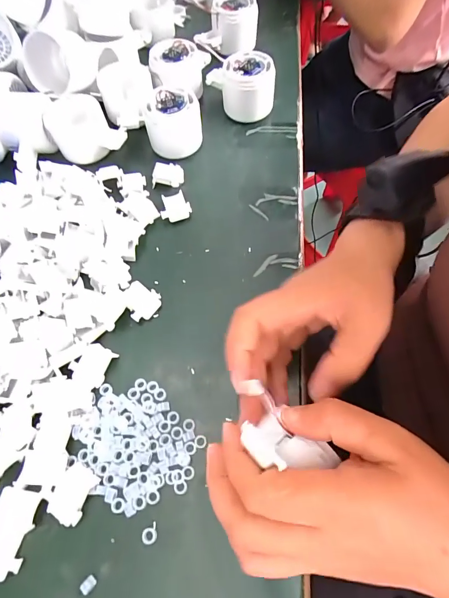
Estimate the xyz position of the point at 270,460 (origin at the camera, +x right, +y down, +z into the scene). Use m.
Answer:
(0.023, 0.082, 0.181)

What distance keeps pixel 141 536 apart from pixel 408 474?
16.9 cm

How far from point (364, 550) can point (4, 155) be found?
0.47 meters

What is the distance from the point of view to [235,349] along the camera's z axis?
0.678 feet

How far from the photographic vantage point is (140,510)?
23.8 cm

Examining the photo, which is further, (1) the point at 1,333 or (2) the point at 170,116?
(2) the point at 170,116

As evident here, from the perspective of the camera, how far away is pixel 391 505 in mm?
163

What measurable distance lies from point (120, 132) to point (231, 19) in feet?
0.73

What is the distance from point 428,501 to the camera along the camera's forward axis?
165 millimetres

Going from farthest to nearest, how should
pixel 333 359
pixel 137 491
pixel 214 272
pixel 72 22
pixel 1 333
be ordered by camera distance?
pixel 72 22, pixel 214 272, pixel 1 333, pixel 137 491, pixel 333 359

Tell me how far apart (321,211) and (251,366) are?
128.6 centimetres

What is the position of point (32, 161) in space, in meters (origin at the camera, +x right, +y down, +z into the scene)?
(-0.206, -0.148, 0.383)

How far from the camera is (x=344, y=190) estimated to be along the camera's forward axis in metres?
0.81

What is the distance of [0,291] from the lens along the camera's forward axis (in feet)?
0.97

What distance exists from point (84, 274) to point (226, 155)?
20.7 centimetres

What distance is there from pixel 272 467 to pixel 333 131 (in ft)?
2.35

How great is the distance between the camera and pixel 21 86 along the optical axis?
407 millimetres

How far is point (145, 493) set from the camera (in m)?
0.24

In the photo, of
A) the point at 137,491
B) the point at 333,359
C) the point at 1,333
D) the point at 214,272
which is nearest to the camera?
the point at 333,359

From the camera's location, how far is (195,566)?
0.740ft

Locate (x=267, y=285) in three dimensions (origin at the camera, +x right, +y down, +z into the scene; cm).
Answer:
(3.9, -1.2, 32.1)

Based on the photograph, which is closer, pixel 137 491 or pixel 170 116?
pixel 137 491

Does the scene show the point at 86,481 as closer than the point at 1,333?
Yes
